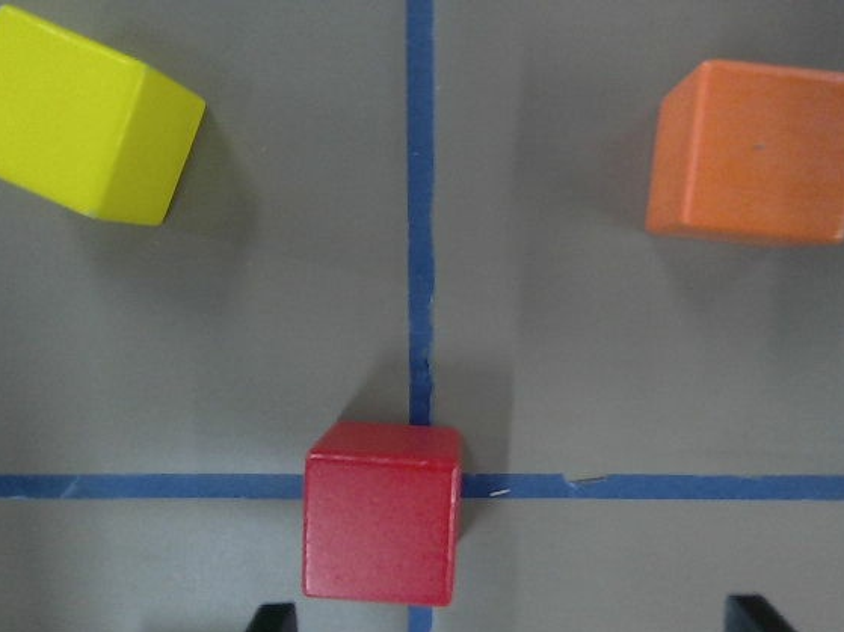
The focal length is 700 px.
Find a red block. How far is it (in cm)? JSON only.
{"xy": [382, 483], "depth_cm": 22.1}
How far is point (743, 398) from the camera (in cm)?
26.2
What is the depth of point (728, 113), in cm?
20.4
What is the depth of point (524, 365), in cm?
26.3
